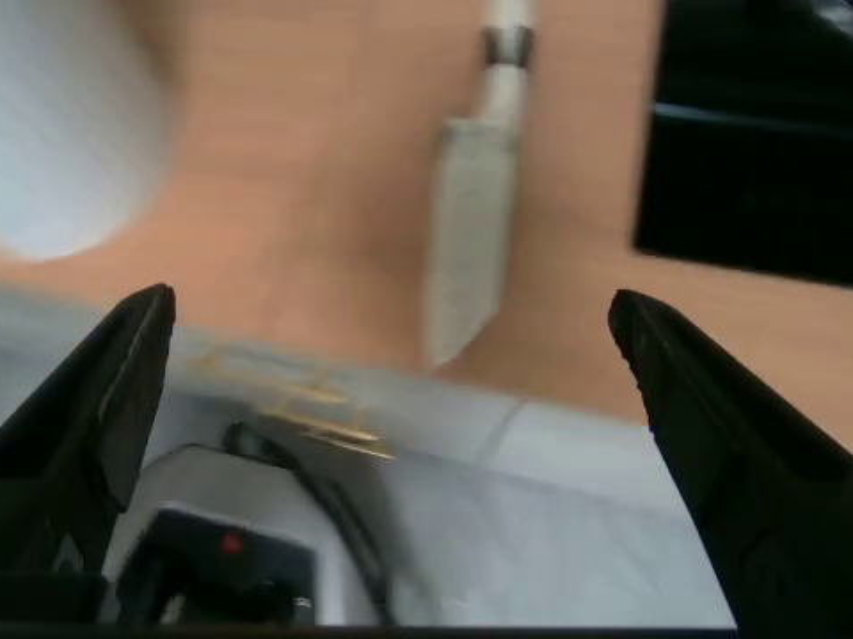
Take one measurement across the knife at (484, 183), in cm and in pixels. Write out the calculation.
Real span ≈ 4.8 cm
Edges: (435, 178), (515, 187)
Apparent span = √((515 − 435)² + (187 − 178)²) = 81 px
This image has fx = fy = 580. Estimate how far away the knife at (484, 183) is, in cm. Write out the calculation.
Depth = focal length × real span / apparent span = 580 × 4.8 / 81 = 34.4 cm
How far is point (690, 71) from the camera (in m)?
0.351
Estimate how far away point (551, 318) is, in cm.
32.1
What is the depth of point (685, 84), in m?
0.349
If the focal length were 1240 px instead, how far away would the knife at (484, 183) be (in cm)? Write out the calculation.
Depth = focal length × real span / apparent span = 1240 × 4.8 / 81 = 73.5 cm
